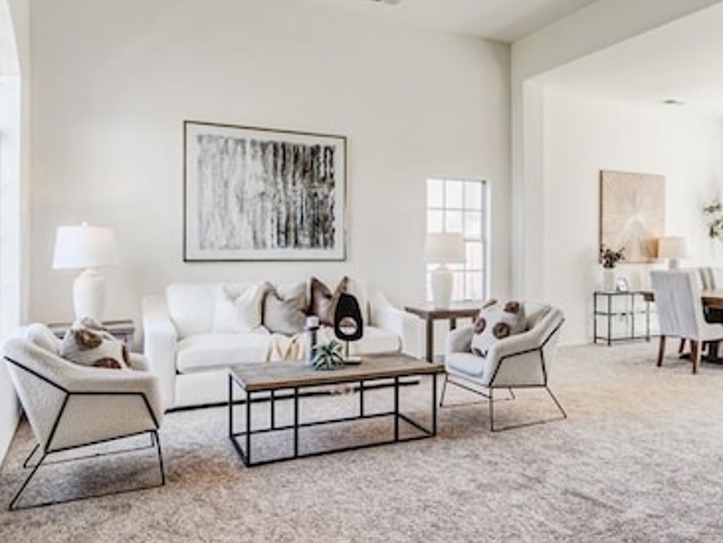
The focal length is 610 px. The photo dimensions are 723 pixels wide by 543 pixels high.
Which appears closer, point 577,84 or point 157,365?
point 157,365

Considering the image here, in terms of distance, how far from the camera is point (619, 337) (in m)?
7.45

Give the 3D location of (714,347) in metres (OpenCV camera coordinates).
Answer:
(3.73, 0.80, 6.19)

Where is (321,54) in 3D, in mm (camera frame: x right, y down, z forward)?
(-365, -2090, 5799)

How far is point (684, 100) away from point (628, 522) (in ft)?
20.2

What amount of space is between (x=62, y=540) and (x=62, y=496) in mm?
483

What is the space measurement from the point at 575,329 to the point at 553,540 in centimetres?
509

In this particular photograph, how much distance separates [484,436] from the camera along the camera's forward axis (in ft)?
12.5

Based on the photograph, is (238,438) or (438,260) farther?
(438,260)

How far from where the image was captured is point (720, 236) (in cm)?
796

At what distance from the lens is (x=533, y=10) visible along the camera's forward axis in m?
5.70

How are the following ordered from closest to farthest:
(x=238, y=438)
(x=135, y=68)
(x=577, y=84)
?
1. (x=238, y=438)
2. (x=135, y=68)
3. (x=577, y=84)

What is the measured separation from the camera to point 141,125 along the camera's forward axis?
5.17 m

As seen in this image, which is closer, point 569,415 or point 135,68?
point 569,415

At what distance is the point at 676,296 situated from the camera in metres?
5.64

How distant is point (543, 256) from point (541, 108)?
5.63 feet

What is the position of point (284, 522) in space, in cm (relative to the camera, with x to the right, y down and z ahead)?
(-33, 109, 274)

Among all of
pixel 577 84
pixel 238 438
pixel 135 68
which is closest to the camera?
pixel 238 438

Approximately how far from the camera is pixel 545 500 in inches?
113

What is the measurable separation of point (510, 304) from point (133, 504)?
2583mm

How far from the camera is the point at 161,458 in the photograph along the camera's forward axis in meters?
3.33

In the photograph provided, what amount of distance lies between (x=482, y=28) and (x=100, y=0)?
3634mm

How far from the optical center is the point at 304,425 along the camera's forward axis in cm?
402
